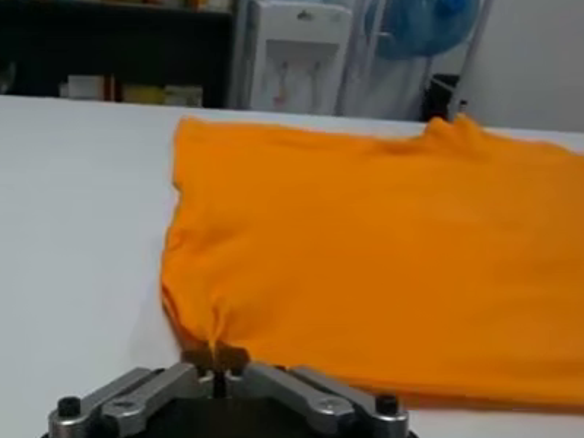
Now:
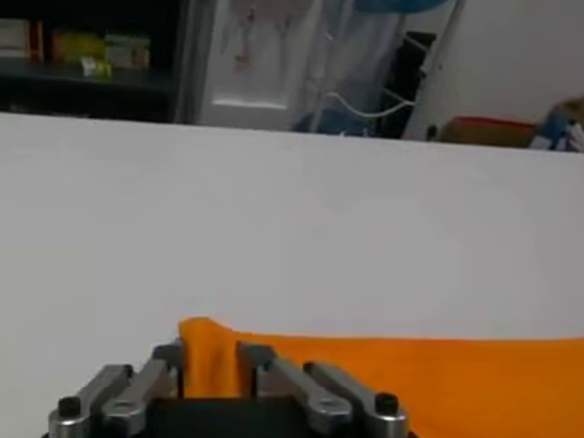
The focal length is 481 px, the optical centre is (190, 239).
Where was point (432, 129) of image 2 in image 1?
hidden
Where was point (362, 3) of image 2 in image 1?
[383, 50]
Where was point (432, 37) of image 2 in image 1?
[456, 78]
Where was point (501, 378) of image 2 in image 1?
[361, 204]
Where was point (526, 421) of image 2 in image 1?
[365, 215]
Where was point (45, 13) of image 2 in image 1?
[118, 71]
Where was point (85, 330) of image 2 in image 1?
[132, 177]
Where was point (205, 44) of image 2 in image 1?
[247, 89]
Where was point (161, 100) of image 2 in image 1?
hidden
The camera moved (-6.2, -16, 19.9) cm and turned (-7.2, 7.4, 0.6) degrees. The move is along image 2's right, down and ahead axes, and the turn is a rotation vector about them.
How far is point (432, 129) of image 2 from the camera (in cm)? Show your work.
Same point in image 1: hidden, so can't triangulate
Estimated depth ~ 176.4 cm
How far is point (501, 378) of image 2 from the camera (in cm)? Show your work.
Same point in image 1: (361, 204)
Lens distortion: small
Without the rotation = (361, 204) rotated by (7.2, -7.4, -0.6) degrees = (295, 143)
Disparity in y = 143 - 378 = -235 px
Pixels from centre = 143 - 239 = -96 px
Depth = (focal length * move down - pixels from centre * move ahead) / disparity = (481 * (-16) - (-96) * 19.9) / (-235) = (-7696 - (-1910.4)) / (-235) = -5785.6 / (-235) = 24.6 cm
